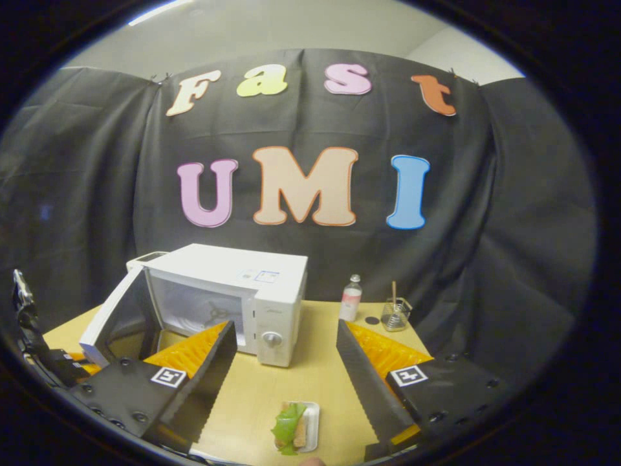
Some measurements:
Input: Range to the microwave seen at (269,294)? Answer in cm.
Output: about 37.5 centimetres
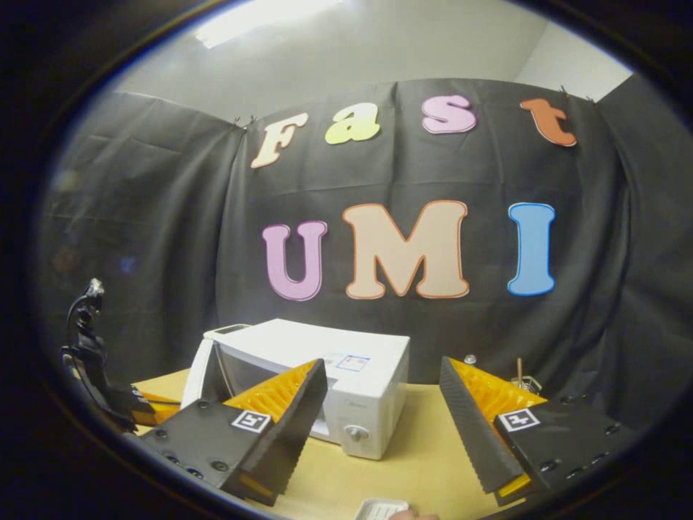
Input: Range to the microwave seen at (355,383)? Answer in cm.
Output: about 30.8 centimetres
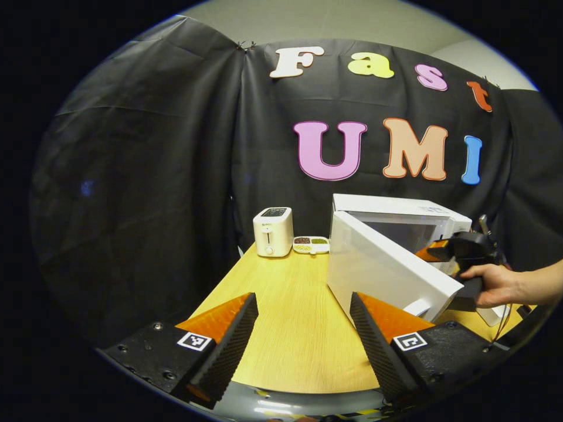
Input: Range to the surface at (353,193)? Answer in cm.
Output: about 75.9 centimetres
